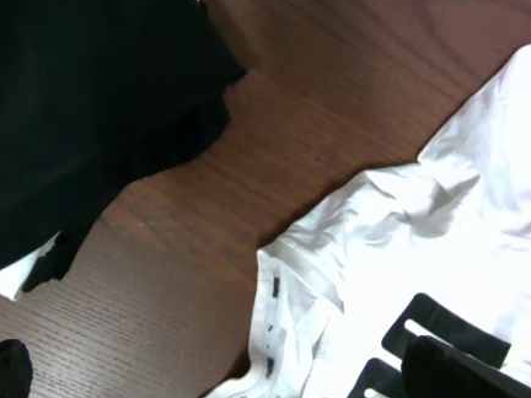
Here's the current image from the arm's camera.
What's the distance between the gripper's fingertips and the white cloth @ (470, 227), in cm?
About 27.5 centimeters.
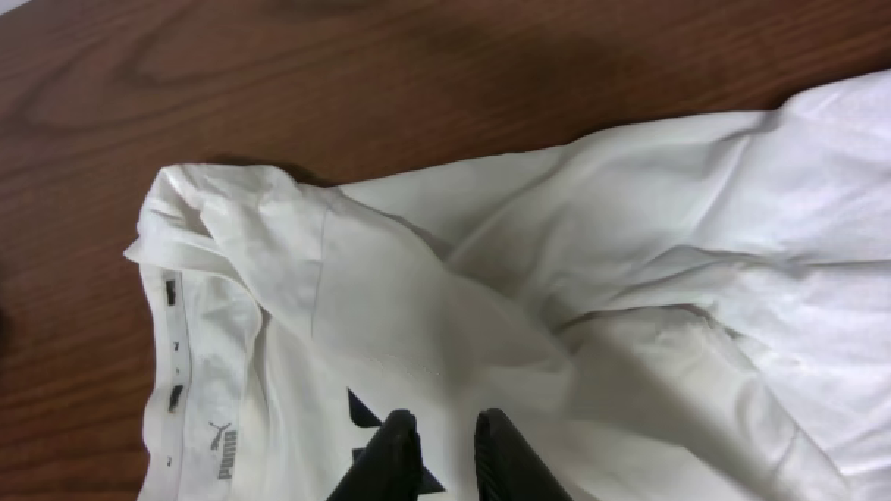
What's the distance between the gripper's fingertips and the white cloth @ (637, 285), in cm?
About 13.4 centimeters.
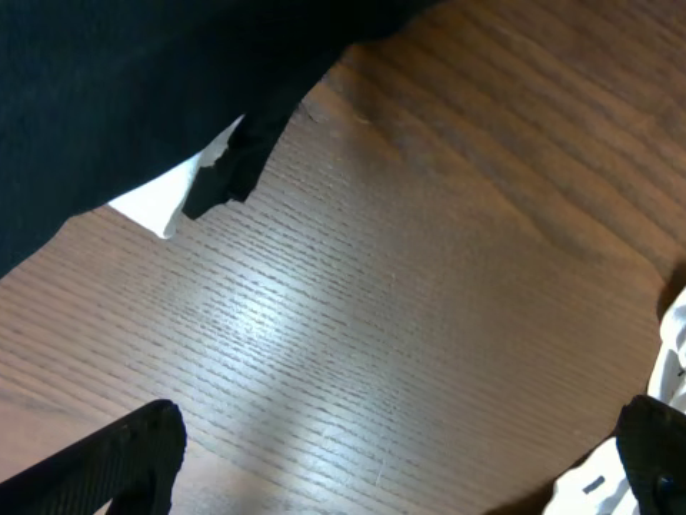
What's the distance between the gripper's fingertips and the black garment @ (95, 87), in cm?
About 9.7 centimeters.
